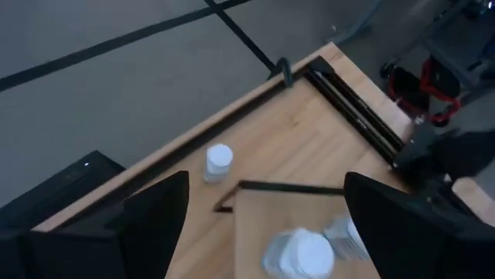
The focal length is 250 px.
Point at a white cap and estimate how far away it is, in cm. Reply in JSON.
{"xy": [219, 153], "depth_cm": 40.7}
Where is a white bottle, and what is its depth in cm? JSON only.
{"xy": [298, 259], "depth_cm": 22.7}
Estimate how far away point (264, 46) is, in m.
1.860
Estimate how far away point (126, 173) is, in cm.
42.9
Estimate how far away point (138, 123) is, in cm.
133.4
